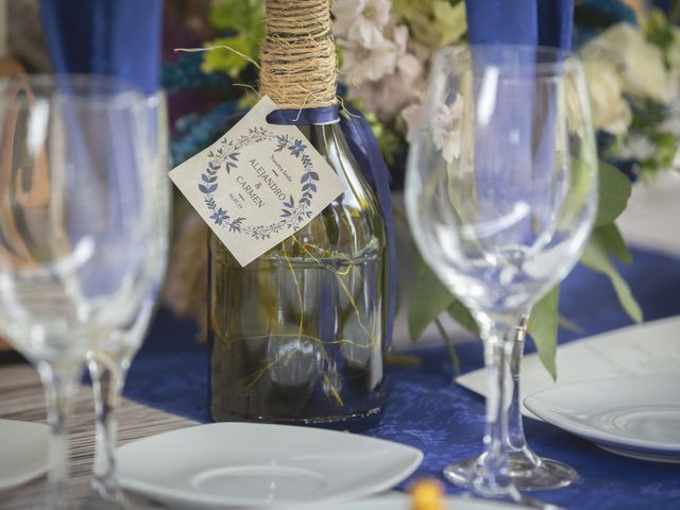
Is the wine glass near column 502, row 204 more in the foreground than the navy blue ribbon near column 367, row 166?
Yes
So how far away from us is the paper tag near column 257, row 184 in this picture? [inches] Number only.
32
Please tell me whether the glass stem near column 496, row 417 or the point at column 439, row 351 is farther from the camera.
point at column 439, row 351
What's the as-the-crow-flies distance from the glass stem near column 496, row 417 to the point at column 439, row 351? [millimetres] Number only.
316
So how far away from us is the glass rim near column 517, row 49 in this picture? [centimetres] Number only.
69
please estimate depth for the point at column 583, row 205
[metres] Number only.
0.69
